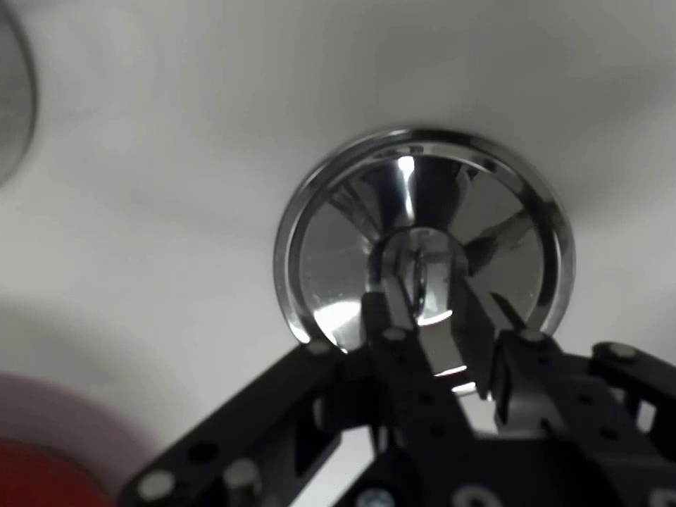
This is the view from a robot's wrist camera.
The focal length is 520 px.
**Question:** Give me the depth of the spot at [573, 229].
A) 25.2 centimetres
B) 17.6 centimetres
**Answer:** B)

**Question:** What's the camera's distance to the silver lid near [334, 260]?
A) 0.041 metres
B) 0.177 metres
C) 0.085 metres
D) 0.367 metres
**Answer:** B)

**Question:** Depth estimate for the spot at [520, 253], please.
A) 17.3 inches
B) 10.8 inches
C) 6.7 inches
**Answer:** C)

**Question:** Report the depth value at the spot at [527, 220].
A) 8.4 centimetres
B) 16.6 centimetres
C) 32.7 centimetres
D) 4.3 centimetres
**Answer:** B)

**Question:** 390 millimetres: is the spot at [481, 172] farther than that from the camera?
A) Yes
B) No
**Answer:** B)

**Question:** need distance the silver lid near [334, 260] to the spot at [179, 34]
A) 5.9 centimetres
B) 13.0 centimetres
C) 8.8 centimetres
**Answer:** C)

